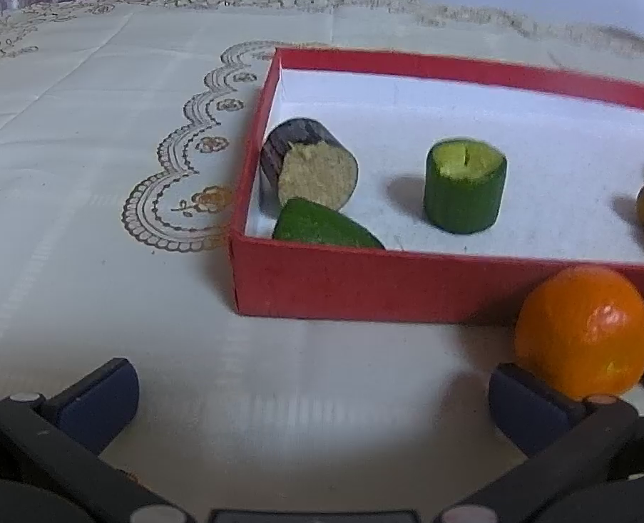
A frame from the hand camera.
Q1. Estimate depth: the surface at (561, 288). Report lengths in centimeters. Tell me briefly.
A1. Relative to the camera, the surface at (561, 288) sits at a depth of 14.4 cm.

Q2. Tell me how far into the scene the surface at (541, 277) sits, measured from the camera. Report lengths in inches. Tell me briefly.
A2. The surface at (541, 277) has a depth from the camera of 6.3 in.

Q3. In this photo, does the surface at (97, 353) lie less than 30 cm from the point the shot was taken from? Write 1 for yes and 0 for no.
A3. 1

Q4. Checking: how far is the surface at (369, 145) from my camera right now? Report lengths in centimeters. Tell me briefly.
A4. From the viewpoint of this photo, the surface at (369, 145) is 27.1 cm away.

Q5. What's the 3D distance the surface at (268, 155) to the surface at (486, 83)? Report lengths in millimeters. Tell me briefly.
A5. The distance separating the surface at (268, 155) and the surface at (486, 83) is roughly 170 mm.

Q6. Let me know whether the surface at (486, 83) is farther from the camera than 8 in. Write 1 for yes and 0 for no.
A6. 1

